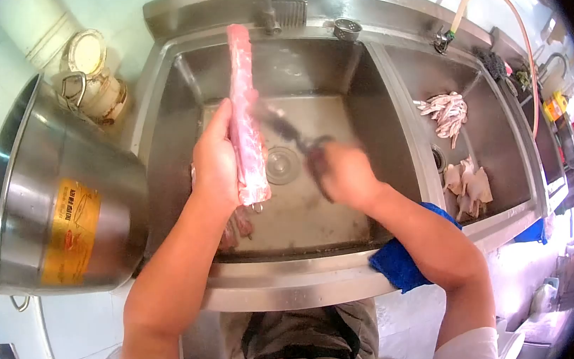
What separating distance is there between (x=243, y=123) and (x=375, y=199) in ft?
0.681

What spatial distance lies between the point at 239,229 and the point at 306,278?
0.705 feet

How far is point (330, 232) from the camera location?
551mm

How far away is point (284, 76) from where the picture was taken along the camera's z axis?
0.602m

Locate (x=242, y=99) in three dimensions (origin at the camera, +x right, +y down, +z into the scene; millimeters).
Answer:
(-48, -88, 226)

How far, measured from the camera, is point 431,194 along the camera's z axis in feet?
1.110

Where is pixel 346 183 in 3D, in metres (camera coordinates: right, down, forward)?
(0.084, 0.006, 0.300)

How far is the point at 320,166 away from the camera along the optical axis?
0.300 metres

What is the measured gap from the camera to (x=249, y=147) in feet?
0.761

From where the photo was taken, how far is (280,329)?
0.409m

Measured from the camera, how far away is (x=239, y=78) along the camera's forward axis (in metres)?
0.226

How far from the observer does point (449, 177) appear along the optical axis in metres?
0.606

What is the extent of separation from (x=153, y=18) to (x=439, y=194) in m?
0.815

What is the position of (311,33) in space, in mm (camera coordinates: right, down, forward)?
(71, -375, 469)

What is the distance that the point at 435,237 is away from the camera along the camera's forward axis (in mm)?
243
